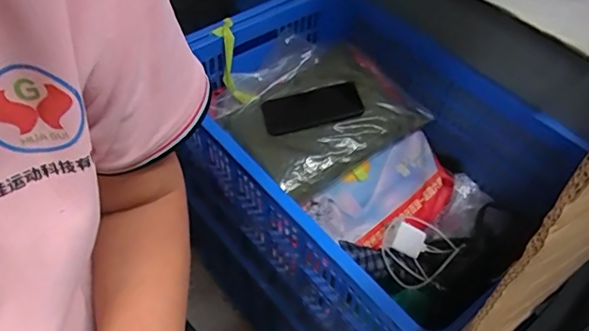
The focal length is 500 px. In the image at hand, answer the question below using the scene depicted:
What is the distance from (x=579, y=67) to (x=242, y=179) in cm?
47.5

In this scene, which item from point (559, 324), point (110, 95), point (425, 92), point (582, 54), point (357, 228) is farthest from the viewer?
point (425, 92)

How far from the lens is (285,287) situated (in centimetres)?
84.6

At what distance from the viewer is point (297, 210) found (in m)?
0.630

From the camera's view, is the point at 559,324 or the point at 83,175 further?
the point at 559,324

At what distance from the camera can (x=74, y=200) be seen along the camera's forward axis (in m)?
0.270

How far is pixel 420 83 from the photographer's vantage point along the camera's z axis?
907 millimetres

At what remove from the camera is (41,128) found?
245mm

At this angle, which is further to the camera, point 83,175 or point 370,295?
point 370,295

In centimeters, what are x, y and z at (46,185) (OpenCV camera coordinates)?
(-12.7, 1.0, 25.8)

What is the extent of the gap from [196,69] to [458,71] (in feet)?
1.937

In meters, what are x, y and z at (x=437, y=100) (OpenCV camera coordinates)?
(0.255, -0.115, 0.896)

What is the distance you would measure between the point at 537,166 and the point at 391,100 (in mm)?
258

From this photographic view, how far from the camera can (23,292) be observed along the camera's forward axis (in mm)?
273

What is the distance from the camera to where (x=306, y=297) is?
0.782 metres

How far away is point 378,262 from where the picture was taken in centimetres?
76.7

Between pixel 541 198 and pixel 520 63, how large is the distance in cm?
22.9

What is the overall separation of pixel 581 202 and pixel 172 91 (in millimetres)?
249

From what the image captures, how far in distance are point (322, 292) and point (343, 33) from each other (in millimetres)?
504

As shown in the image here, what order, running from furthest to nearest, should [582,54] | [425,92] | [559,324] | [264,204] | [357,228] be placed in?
[425,92] → [357,228] → [264,204] → [582,54] → [559,324]

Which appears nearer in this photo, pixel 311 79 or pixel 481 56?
pixel 481 56

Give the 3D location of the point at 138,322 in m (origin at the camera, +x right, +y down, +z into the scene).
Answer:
(-0.111, 0.111, 0.358)

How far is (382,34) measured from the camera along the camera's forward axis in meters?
0.919
